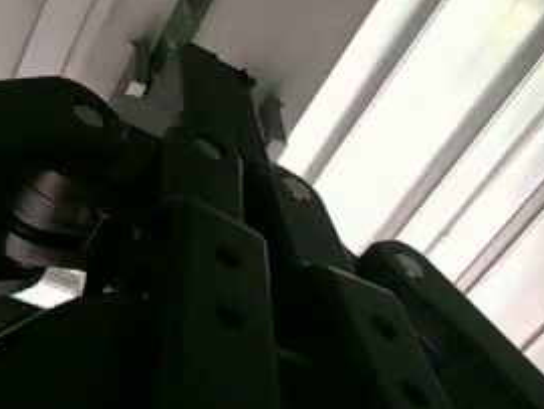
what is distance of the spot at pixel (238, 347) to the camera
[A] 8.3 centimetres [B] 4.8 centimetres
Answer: [A] 8.3 centimetres
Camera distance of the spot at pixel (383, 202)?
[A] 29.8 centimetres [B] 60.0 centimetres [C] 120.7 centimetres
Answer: [A] 29.8 centimetres
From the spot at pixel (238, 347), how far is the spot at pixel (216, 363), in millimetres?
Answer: 5 millimetres
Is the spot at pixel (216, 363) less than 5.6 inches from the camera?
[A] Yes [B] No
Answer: [A] Yes
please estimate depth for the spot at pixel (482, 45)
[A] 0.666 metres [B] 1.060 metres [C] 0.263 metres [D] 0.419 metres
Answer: [C] 0.263 metres
